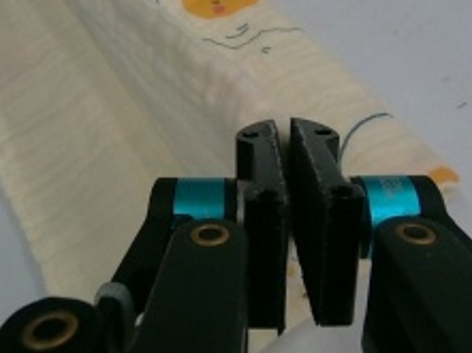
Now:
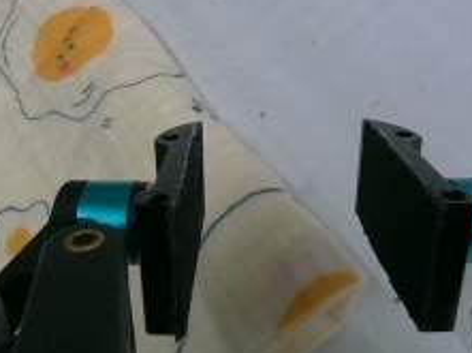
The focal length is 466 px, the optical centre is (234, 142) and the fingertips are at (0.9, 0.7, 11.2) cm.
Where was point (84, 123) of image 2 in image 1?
[239, 49]
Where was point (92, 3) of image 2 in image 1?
out of view
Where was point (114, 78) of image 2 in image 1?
[270, 23]
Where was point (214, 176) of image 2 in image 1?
[344, 104]
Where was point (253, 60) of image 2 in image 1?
[351, 39]
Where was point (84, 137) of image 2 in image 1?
[239, 59]
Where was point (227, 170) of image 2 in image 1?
[353, 99]
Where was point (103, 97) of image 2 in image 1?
[260, 34]
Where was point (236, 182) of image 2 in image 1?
[361, 107]
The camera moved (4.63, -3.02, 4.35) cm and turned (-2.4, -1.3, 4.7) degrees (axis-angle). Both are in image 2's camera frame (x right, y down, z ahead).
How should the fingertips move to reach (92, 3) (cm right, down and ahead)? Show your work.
In image 1: out of view, so can't triangulate
Depth by eye ≈ 18.7 cm
Right of the camera = (x - centre x) * depth / focal length = (92 - 234) * 18.7 / 466 = -5.7 cm
Down from the camera = (y - centre y) * depth / focal length = (3 - 142) * 18.7 / 466 = -5.6 cm
Offset = (right, down, depth) - fingertips = (-5.7, -5.6, 18.7) - (0.9, 0.7, 11.2) = (-6.6, -6.3, 7.5) cm
If I closed now, would that point be between the fingertips? no
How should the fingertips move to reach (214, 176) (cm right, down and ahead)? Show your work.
In image 1: (344, 104)
Lens distortion: small
Corrected for the turn = (344, 104) rotated by (2.4, 1.3, -4.7) degrees = (351, 75)
Parallax in x = 351 - 214 = 137 px
Pixels from centre = 351 - 234 = 117 px
Depth = (focal length * move right - pixels from centre * move ahead) / parallax = (466 * 4.63 - 117 * 4.35) / 137 = (2157.58 - 508.95) / 137 = 1648.63 / 137 = 12.0 cm
Right of the camera = (x - centre x) * depth / focal length = (214 - 234) * 12.0 / 466 = -0.5 cm
Down from the camera = (y - centre y) * depth / focal length = (176 - 142) * 12.0 / 466 = 0.9 cm
Offset = (right, down, depth) - fingertips = (-0.5, 0.9, 12.0) - (0.9, 0.7, 11.2) = (-1.4, 0.2, 0.8) cm
If I closed now, would that point be between the fingertips? maybe
